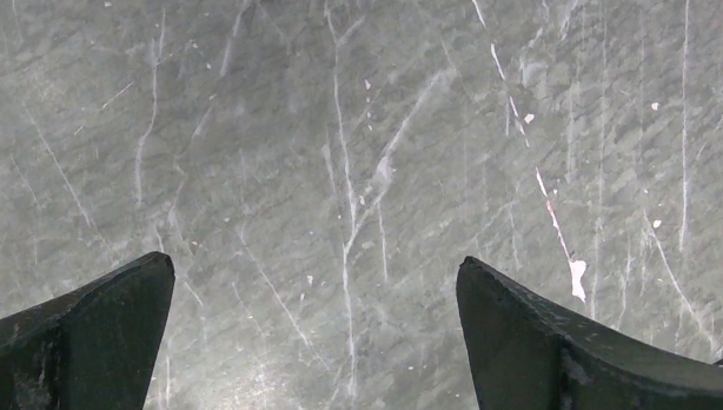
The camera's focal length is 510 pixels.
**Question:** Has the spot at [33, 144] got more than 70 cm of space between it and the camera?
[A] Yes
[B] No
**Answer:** [B]

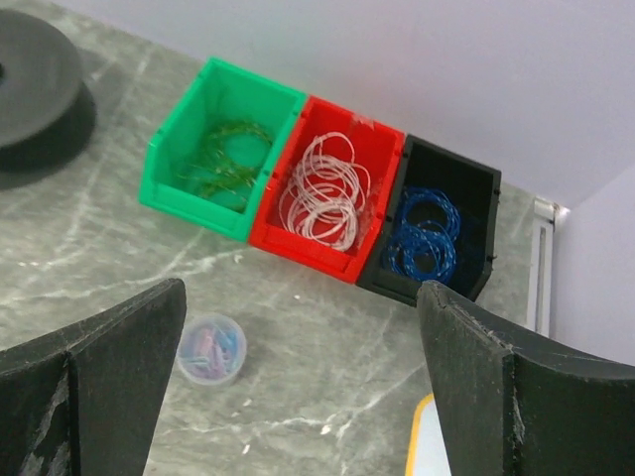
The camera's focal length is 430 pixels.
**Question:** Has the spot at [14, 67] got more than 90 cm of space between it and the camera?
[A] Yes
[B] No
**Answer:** [B]

